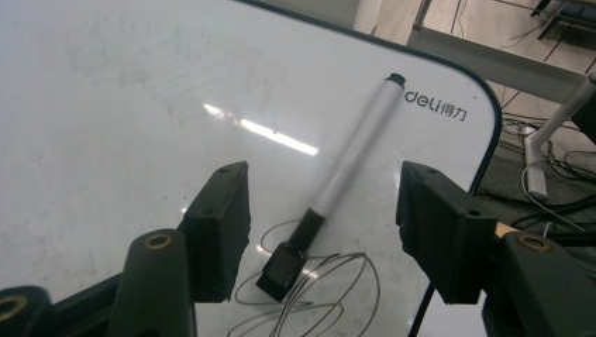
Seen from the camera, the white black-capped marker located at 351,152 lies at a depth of 15.4 cm.
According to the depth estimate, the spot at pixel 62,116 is 18.9 cm from the camera.
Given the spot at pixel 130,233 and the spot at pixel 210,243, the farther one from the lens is the spot at pixel 130,233.
